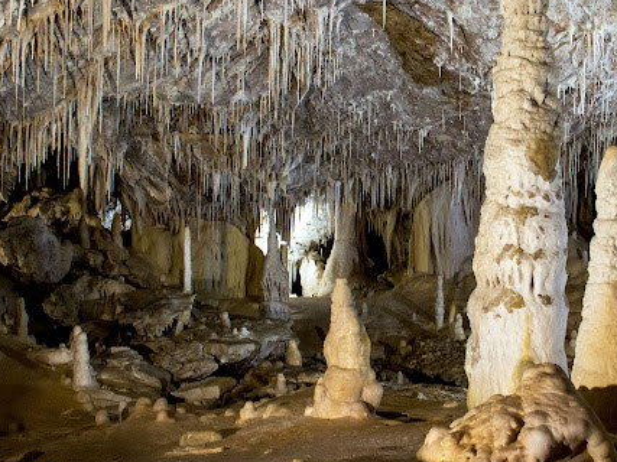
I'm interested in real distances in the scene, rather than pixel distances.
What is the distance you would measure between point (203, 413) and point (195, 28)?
5.40 meters

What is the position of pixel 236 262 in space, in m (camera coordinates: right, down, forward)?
(-2.11, 0.90, 23.27)

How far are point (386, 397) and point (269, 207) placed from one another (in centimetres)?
910

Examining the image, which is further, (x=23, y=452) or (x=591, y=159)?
(x=591, y=159)

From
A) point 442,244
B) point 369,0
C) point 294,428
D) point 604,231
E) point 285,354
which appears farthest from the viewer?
point 442,244

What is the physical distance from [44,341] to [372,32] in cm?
1172

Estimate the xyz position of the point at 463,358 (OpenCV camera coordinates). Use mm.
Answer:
(3490, 2875, 17960)

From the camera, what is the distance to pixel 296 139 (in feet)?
53.9

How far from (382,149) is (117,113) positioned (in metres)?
5.84

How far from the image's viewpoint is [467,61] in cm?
1223

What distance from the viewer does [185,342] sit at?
1760cm

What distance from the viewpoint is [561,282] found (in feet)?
24.6

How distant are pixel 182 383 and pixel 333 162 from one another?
617 centimetres

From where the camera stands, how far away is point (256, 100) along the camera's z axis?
13.9m

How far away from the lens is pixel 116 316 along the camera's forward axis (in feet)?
65.1

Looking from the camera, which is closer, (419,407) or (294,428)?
(294,428)

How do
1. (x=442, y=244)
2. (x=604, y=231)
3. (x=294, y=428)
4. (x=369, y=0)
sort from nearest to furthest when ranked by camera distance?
(x=604, y=231)
(x=294, y=428)
(x=369, y=0)
(x=442, y=244)

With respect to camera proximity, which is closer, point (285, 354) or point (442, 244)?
point (285, 354)

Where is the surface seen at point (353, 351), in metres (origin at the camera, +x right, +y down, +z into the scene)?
(0.54, 1.44, 9.54)

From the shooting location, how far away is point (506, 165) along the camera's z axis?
7.39 meters

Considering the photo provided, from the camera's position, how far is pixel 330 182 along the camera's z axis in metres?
20.4

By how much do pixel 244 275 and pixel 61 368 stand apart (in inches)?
424

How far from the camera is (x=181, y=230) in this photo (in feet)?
73.5
